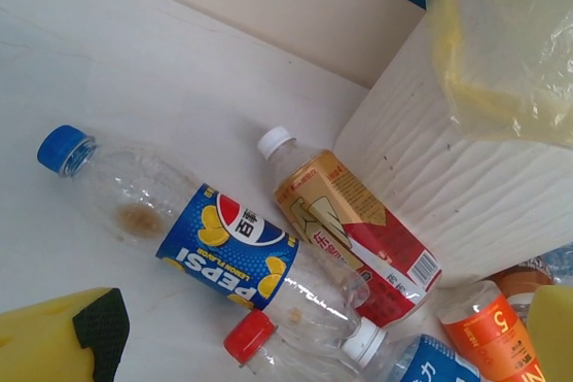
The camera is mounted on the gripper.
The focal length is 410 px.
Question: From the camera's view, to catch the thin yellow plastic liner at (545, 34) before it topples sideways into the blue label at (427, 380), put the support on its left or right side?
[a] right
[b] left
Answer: b

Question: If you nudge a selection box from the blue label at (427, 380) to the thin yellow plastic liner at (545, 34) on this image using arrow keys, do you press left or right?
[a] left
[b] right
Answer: b

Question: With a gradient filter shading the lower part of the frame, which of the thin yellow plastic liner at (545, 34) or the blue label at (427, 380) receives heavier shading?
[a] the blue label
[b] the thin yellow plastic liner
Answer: a

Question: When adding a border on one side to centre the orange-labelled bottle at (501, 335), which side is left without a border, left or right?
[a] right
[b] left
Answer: b

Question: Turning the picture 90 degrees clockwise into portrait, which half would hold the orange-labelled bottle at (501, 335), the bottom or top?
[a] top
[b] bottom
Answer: b

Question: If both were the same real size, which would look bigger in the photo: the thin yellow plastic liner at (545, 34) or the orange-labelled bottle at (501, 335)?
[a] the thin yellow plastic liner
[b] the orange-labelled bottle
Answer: a

